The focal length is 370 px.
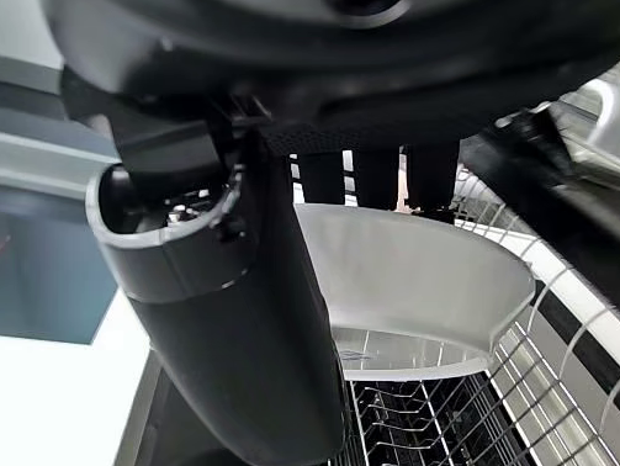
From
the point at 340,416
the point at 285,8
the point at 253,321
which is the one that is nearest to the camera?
the point at 285,8

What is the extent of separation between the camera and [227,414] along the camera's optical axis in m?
0.077

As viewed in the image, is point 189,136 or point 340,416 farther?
point 340,416

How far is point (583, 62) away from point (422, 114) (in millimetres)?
22

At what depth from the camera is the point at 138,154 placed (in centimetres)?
6.0

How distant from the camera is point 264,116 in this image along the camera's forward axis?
0.200 feet

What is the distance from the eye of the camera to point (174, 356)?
7.0cm

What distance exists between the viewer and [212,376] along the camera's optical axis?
0.071 m

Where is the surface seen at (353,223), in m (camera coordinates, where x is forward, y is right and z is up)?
(0.110, 0.013, 0.003)

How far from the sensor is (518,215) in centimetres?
11.3

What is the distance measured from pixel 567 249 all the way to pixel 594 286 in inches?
0.45

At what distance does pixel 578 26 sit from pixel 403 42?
0.073 feet

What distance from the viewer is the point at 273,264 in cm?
6.7

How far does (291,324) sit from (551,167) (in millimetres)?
96

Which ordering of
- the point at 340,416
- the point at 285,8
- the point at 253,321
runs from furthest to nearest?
1. the point at 340,416
2. the point at 253,321
3. the point at 285,8

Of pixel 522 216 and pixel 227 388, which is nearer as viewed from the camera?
pixel 227 388

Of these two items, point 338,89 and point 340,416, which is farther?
point 340,416

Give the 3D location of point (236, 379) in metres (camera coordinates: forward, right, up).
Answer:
(0.072, -0.014, -0.029)

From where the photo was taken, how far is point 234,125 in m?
0.063

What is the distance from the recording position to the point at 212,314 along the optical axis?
0.065 m

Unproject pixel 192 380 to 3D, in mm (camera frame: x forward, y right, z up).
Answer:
(73, -23, -29)

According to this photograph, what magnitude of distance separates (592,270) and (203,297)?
91 millimetres
